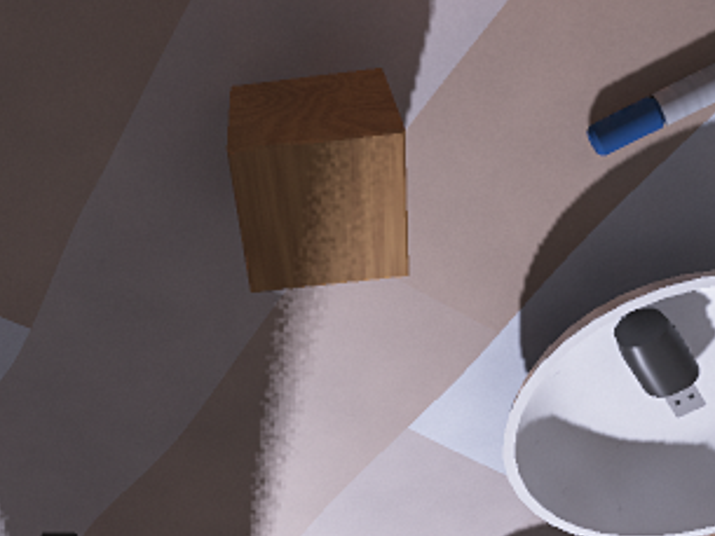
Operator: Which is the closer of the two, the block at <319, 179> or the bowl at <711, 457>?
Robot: block
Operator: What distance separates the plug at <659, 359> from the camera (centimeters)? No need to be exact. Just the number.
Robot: 20
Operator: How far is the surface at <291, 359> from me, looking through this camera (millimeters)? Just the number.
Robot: 217
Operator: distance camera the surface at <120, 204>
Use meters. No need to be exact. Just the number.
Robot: 0.19
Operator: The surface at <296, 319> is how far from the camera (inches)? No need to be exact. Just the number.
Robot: 8
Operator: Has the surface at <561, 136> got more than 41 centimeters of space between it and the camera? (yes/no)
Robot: No.
